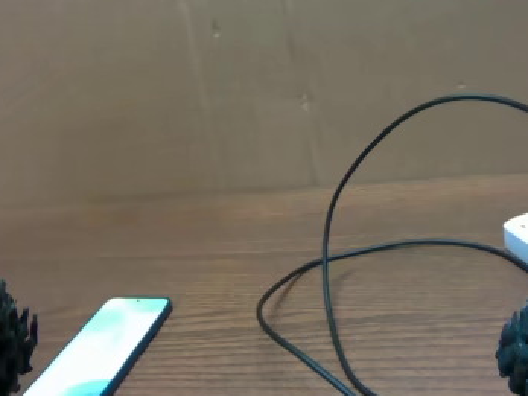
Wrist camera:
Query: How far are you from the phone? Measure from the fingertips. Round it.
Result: It's 37 cm.
